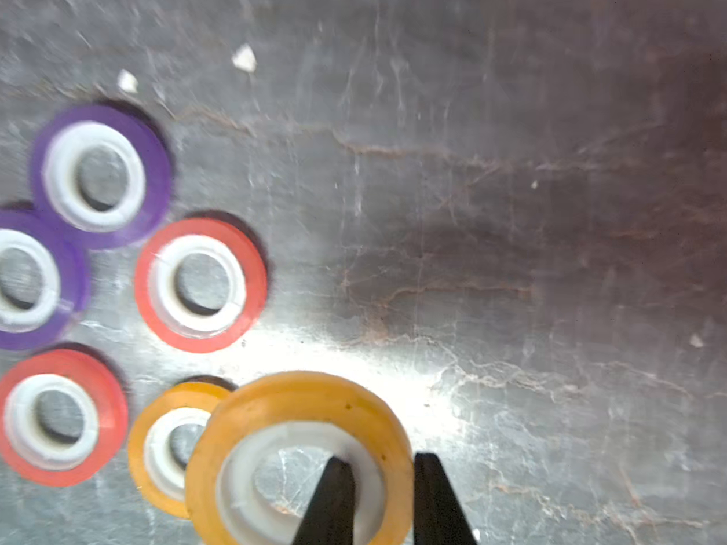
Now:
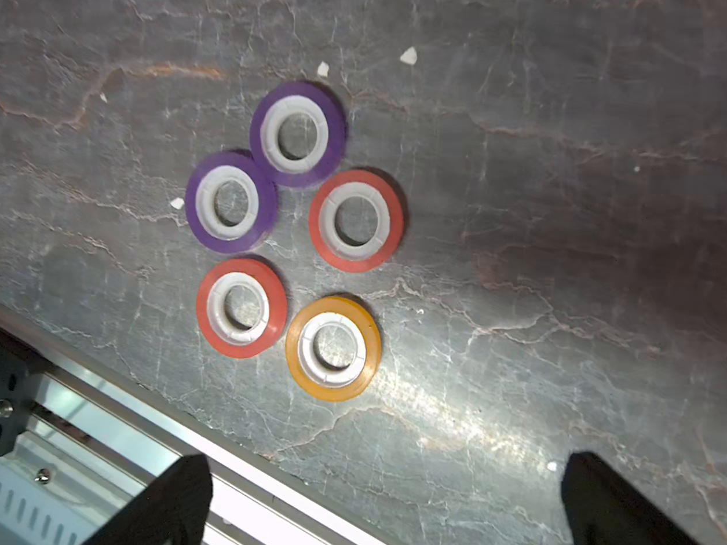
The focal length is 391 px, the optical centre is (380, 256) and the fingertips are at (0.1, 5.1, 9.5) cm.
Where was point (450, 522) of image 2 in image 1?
out of view
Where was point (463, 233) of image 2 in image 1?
[343, 282]
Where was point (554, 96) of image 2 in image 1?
[433, 102]
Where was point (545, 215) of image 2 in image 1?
[438, 249]
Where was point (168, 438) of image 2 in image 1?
out of view
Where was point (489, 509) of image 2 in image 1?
out of view
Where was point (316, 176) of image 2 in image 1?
[138, 230]
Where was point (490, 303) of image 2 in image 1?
[385, 363]
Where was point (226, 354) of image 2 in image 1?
[44, 483]
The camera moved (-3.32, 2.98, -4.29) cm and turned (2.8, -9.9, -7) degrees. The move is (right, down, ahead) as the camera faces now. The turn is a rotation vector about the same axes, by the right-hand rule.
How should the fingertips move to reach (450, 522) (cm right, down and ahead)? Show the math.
Match in image 1: out of view, so can't triangulate
Depth by eye: about 21.7 cm
Right of the camera: about 3.9 cm
Down from the camera: about 13.8 cm
From the fingertips = (right, down, depth) - fingertips = (3.9, 13.8, 21.7) - (0.1, 5.1, 9.5) = (3.8, 8.7, 12.2) cm
Is that point where the fingertips would close? no
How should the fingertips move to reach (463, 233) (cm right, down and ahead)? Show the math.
Match in image 1: (343, 282)
Lens distortion: small
Corrected for the turn = (343, 282) rotated by (-2.8, 9.9, 7) degrees = (406, 301)
Parallax in y = 301 - 233 = 68 px
Pixels from centre = 301 - 256 = 45 px
Depth = (focal length * move down - pixels from centre * move ahead) / parallax = (391 * 2.98 - 45 * (-4.29)) / 68 = (1165.18 - (-193.05)) / 68 = 1358.23 / 68 = 20.0 cm
Right of the camera = (x - centre x) * depth / focal length = (463 - 380) * 20.0 / 391 = 4.2 cm
Down from the camera = (y - centre y) * depth / focal length = (233 - 256) * 20.0 / 391 = -1.2 cm
From the fingertips = (right, down, depth) - fingertips = (4.2, -1.2, 20.0) - (0.1, 5.1, 9.5) = (4.1, -6.3, 10.5) cm
Is that point where the fingertips would close? no
